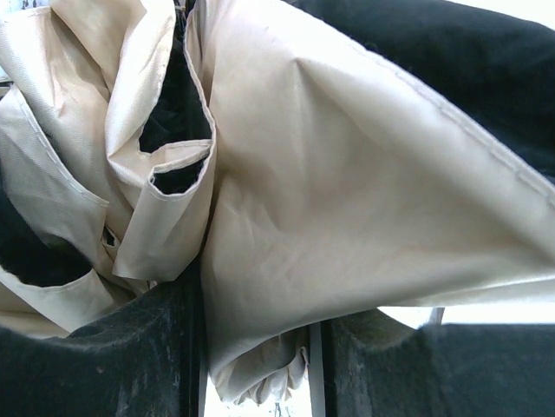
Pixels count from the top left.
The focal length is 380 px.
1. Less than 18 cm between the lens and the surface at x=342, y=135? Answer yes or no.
yes
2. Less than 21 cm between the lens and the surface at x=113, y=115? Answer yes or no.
yes
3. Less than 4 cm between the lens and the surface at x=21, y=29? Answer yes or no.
no
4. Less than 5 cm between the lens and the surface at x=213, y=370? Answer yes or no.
no
